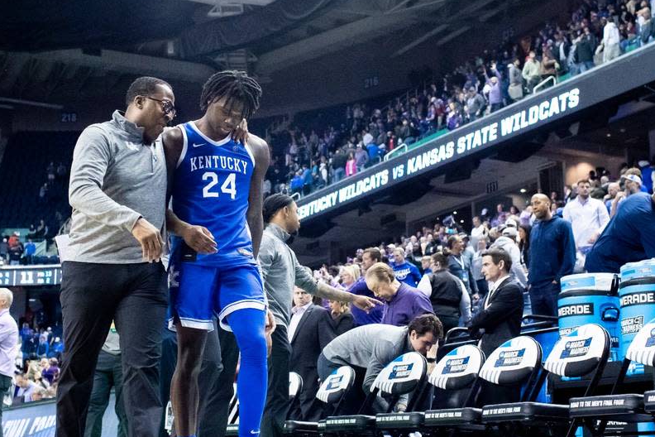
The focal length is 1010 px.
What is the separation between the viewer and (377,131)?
25624 mm

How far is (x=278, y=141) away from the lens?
104 feet

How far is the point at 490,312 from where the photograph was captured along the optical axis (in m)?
6.26

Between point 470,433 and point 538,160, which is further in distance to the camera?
point 538,160

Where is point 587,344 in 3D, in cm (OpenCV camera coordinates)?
(129, 63, 502)

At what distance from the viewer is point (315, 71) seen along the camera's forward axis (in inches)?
1265

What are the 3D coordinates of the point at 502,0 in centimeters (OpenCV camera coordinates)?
(456, -568, 2613)

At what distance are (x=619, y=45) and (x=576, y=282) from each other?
39.1ft

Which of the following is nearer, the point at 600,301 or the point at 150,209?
the point at 150,209

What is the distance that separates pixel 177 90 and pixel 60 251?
29927mm

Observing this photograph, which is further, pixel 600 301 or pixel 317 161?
pixel 317 161

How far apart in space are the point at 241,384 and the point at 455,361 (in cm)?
216

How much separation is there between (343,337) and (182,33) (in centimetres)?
2283

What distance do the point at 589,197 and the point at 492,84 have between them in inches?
369

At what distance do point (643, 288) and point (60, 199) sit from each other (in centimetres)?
3011

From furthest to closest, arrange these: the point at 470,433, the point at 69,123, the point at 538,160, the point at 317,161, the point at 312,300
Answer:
1. the point at 69,123
2. the point at 317,161
3. the point at 538,160
4. the point at 312,300
5. the point at 470,433

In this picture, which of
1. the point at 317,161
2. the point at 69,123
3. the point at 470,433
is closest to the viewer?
the point at 470,433

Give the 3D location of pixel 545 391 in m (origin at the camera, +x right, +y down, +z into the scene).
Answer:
(1.27, 1.01, 5.90)

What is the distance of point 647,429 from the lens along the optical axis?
5.03 meters

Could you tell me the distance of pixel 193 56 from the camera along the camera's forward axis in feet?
97.0

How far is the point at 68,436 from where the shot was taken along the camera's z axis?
3904 mm

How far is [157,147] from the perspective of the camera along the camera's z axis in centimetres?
409

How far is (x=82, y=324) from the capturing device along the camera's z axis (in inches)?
150
